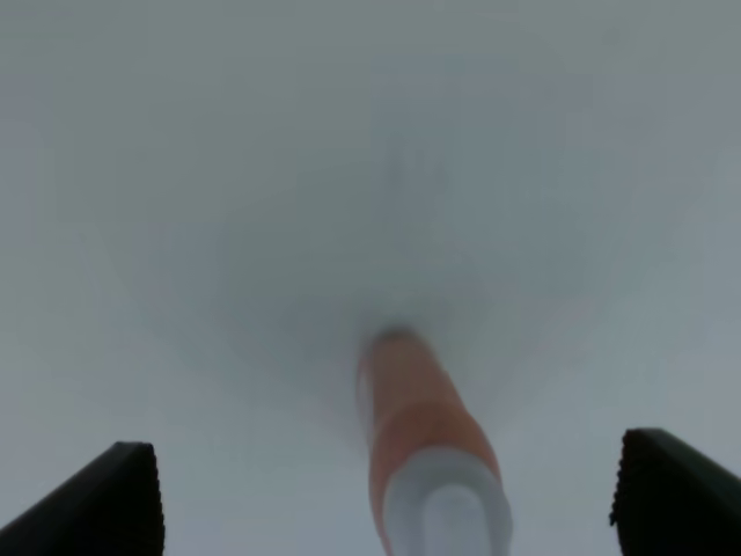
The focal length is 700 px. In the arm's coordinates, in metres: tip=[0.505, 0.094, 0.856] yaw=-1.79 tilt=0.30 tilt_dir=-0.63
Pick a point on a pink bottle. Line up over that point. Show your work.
Pink bottle: at (423, 446)
Where the gripper would land: (341, 323)
Error right in the picture ~ 0.010 m
Error up in the picture ~ -0.010 m
Picture right, in the arm's axes = (cos(yaw), sin(yaw)) = (cos(-1.79), sin(-1.79)) = (-0.217, -0.976)
Picture up, in the arm's axes = (-sin(yaw), cos(yaw)) = (0.976, -0.217)
Move = error right * picture right + error up * picture up = 0.010 * (-0.217, -0.976) + (-0.010) * (0.976, -0.217) = (-0.012, -0.008) m
New position = tip + move = (0.505, 0.094) + (-0.012, -0.008) = (0.493, 0.086) m
Length of the move = sqrt((-0.012)**2 + (-0.008)**2) = 0.014 m
Lined up before the move (within 0.02 m)? 0.014 < 0.02, so yes
